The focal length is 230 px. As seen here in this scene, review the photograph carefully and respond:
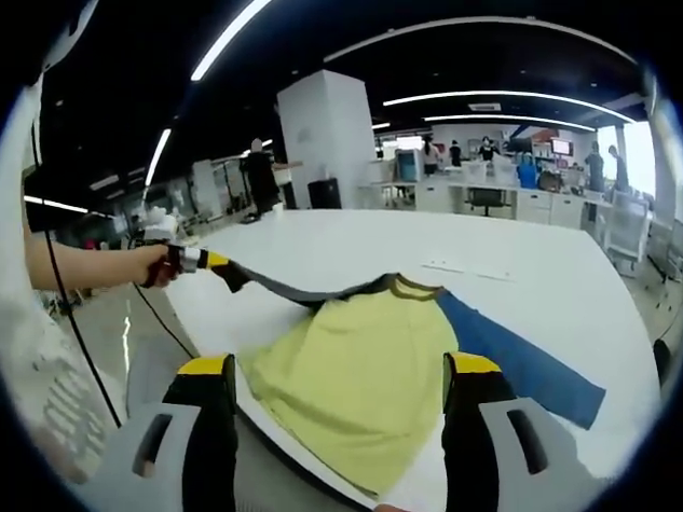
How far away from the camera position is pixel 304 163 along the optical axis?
3244mm

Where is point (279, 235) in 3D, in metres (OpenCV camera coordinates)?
(-0.324, -0.109, 1.175)

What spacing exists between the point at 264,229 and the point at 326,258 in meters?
0.767

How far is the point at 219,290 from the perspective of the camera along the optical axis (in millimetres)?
682

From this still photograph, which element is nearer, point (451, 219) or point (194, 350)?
point (194, 350)

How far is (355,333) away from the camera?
418 millimetres

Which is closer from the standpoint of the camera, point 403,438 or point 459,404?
point 459,404

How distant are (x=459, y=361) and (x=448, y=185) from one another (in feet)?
8.104

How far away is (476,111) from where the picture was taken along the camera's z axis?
475.4cm

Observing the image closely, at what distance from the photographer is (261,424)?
253mm

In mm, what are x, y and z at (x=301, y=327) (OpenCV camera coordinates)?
(-83, 149, 458)

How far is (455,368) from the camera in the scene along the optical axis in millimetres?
94

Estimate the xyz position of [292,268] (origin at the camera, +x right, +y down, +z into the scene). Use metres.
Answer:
(-0.163, 0.044, 0.758)

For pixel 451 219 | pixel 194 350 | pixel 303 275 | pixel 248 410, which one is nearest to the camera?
pixel 248 410

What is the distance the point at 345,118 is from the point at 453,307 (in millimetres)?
3218

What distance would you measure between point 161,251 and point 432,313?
0.536 m

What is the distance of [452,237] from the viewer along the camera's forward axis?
0.787 m

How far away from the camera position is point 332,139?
2.815m

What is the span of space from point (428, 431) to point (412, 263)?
50.5 cm

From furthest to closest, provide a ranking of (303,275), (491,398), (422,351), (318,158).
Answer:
(318,158), (303,275), (422,351), (491,398)

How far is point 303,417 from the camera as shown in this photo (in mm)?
258

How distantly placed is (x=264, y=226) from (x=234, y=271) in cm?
110.7

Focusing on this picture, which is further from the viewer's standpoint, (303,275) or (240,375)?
(303,275)
